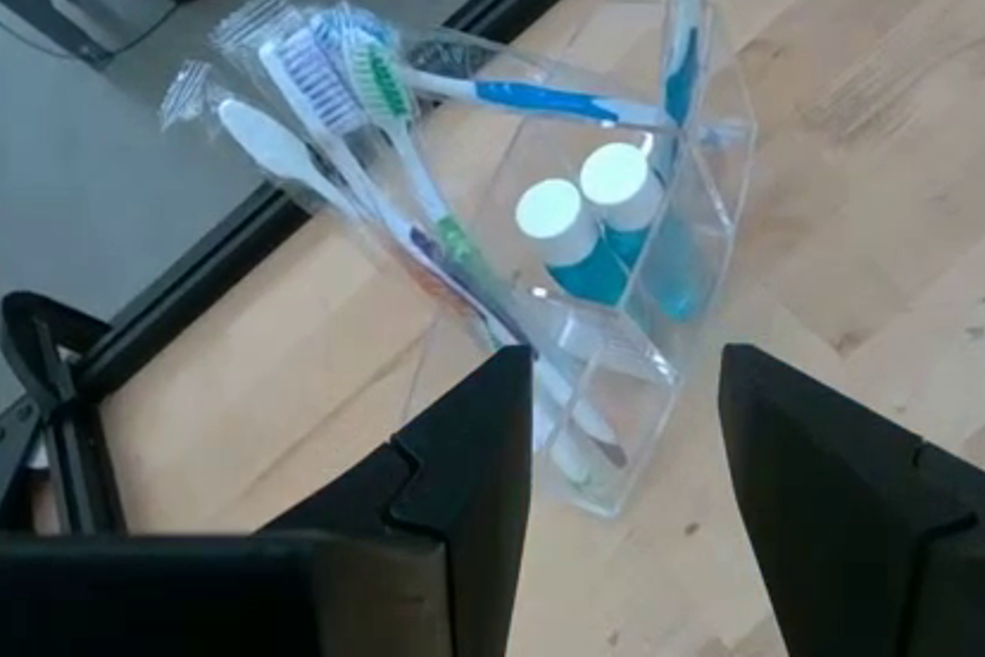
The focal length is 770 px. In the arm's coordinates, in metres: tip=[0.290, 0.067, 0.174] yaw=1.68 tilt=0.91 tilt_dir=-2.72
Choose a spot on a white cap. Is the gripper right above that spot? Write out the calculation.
White cap: pixel (622, 184)
Going straight down, the gripper lands at: (784, 537)
Gap right in the image: about -0.024 m
Gap up in the image: about 0.092 m
Image right, in the arm's axes = (cos(yaw), sin(yaw)) = (cos(1.68), sin(1.68)) = (-0.109, 0.994)
Image up, in the arm's axes = (-sin(yaw), cos(yaw)) = (-0.994, -0.109)
Move = gap right * image right + gap up * image up = -0.024 * (-0.109, 0.994) + 0.092 * (-0.994, -0.109) = (-0.089, -0.034) m
Goal = tip + move = (0.290, 0.067) + (-0.089, -0.034) = (0.201, 0.033) m
Distance to move = sqrt((-0.089)^2 + (-0.034)^2) = 0.095 m
Lined up (within 0.02 m)? 0.095 >= 0.02, so no
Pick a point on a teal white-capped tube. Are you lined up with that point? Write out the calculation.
Teal white-capped tube: pixel (553, 217)
Going straight down, the gripper lands at: (784, 537)
Gap right in the image: about -0.047 m
Gap up in the image: about 0.085 m
Image right, in the arm's axes = (cos(yaw), sin(yaw)) = (cos(1.68), sin(1.68)) = (-0.109, 0.994)
Image up, in the arm's axes = (-sin(yaw), cos(yaw)) = (-0.994, -0.109)
Move = gap right * image right + gap up * image up = -0.047 * (-0.109, 0.994) + 0.085 * (-0.994, -0.109) = (-0.079, -0.056) m
Goal = tip + move = (0.290, 0.067) + (-0.079, -0.056) = (0.211, 0.011) m
Distance to move = sqrt((-0.079)^2 + (-0.056)^2) = 0.097 m
Lined up (within 0.02 m)? 0.097 >= 0.02, so no
